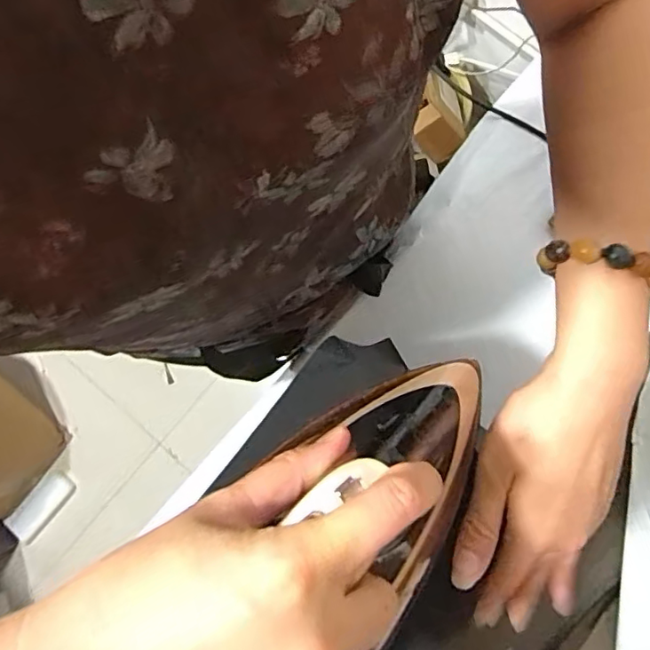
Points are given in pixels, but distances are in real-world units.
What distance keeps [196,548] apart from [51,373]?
144.4 cm

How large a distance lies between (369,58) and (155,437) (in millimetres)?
1351

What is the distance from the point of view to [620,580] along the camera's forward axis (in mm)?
599

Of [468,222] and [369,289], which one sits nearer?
[369,289]

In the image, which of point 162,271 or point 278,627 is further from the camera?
point 162,271

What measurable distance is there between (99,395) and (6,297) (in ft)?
4.440

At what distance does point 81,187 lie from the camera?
0.669ft

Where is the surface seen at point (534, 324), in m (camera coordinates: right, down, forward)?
(0.243, -0.002, 0.625)

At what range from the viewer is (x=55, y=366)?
151.5 cm

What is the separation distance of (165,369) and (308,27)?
1.356m

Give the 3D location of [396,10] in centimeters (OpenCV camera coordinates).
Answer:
(3.1, -13.6, 22.7)

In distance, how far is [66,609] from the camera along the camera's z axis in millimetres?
196

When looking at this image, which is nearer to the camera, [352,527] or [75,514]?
[352,527]

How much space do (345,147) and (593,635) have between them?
2.023 feet

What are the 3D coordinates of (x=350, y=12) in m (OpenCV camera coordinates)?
(0.011, -0.123, 0.211)

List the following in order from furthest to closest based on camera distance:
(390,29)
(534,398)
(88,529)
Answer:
(88,529)
(534,398)
(390,29)

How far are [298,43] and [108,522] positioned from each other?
4.688 ft

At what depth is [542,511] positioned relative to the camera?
0.961 ft

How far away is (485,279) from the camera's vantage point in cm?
65.6

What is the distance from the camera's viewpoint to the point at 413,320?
696 millimetres

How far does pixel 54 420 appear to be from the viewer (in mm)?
1498

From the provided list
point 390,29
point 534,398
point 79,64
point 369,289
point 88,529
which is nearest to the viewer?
point 79,64

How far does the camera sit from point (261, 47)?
0.206 meters
